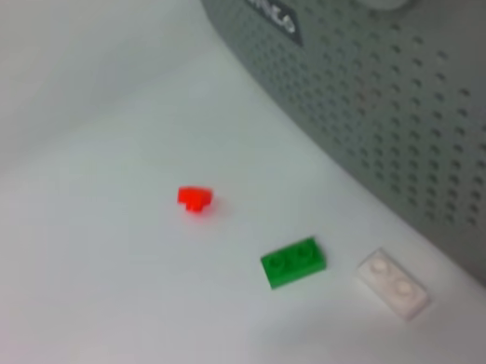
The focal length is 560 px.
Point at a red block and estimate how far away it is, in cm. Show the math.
Location: (195, 197)
Opposite edges: (178, 197), (211, 200)
Size in the image = sqrt((211 - 178)^2 + (200 - 197)^2) = 33 px
Actual size: about 2.0 cm
Distance from the camera = focal length * actual size / size in the image = 560 * 2.0 / 33 = 33.9 cm
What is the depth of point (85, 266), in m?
0.35
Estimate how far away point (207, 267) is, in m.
0.32
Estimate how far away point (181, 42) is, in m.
0.44
